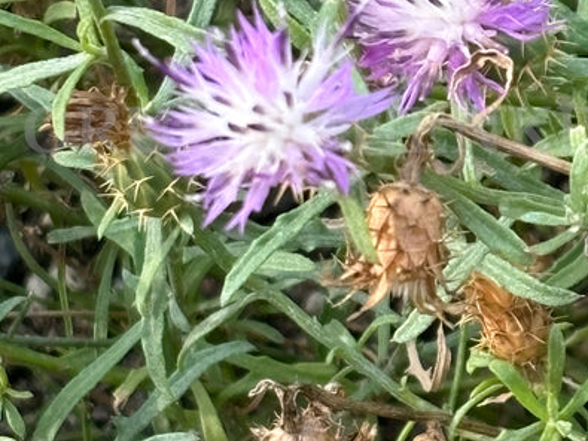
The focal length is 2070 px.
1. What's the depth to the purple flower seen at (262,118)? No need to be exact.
Its depth is about 9 inches.
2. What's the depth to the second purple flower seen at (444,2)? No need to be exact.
Its depth is about 10 inches.
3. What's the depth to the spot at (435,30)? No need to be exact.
Its depth is about 10 inches.
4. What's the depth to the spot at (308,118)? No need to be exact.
Its depth is about 9 inches.
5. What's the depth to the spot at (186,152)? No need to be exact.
Its depth is about 9 inches.
